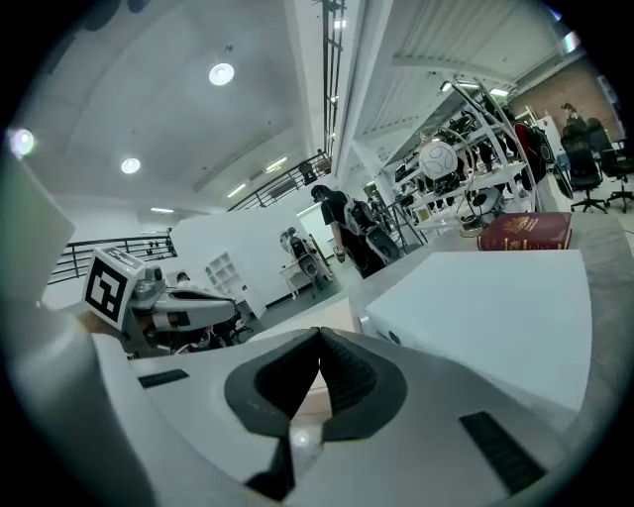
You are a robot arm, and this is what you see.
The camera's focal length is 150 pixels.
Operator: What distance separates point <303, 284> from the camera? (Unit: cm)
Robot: about 377 centimetres
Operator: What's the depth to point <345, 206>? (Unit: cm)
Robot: about 157 centimetres
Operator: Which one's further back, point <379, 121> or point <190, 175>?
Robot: point <190, 175>
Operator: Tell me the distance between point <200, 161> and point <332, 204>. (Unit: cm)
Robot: about 630 centimetres
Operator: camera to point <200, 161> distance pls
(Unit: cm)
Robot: about 433 centimetres
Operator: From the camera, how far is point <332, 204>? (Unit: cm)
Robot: about 160 centimetres
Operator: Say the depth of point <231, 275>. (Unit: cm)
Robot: about 365 centimetres
